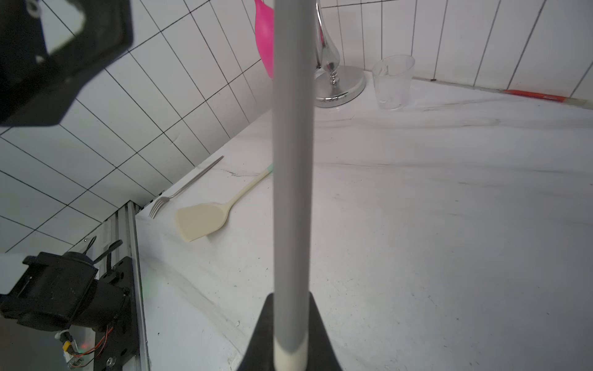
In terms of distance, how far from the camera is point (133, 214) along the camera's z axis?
560 millimetres

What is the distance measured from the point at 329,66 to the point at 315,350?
0.559 m

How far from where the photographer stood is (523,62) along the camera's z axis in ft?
1.142

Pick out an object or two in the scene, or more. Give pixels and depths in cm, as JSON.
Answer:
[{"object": "fork", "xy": [193, 179], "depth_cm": 54.3}, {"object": "table", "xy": [449, 224], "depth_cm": 27.1}, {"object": "spare turner", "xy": [201, 221], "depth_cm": 40.0}]

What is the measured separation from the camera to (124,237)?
50.5 cm

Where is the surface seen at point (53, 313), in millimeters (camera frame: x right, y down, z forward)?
(-316, 160, 278)

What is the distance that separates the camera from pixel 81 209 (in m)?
0.535

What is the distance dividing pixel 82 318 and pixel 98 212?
0.337 m

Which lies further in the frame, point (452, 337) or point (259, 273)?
point (259, 273)

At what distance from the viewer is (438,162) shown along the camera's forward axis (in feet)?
1.077

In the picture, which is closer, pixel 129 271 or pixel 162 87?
pixel 129 271

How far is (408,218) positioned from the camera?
11.59 inches

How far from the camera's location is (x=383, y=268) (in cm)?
26.8

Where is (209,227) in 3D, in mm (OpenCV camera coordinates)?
(-149, 74, 392)

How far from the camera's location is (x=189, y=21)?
497 mm

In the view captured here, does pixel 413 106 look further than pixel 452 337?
Yes

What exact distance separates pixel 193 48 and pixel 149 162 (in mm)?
309

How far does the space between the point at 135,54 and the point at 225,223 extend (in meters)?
0.415
